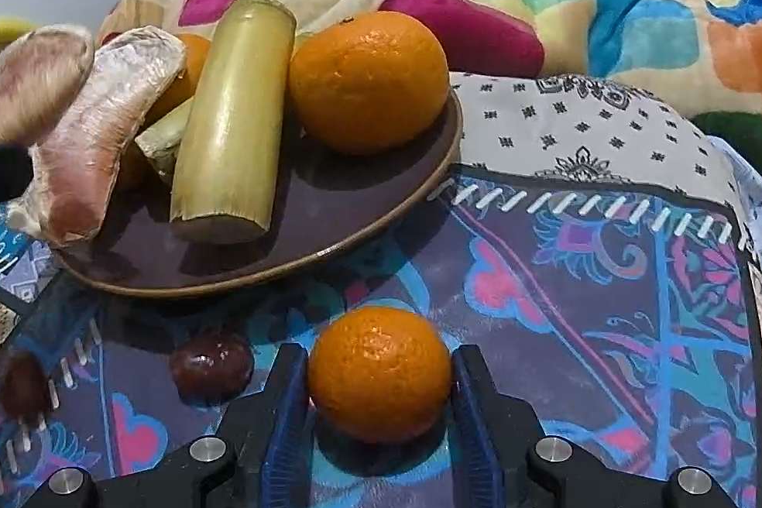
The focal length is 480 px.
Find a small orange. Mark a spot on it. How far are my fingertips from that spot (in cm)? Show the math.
Where the fingertips would meet: at (378, 376), depth ≈ 12.9 cm
Small orange: at (378, 368), depth ≈ 10.6 cm
Forward = object depth − fingertip depth = 10.6 − 12.9 = -2.3 cm
Right of the fingertips ≈ 0.0 cm
Down from the fingertips ≈ -0.9 cm
Total distance = √(forward² + right² + down²) = √((-2.3)² + 0.0² + (-0.9)²) = 2.5 cm
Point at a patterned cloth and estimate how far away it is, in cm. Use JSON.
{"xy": [584, 245], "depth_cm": 15.8}
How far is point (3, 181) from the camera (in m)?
0.109
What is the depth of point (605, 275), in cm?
14.9
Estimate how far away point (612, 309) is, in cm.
14.0
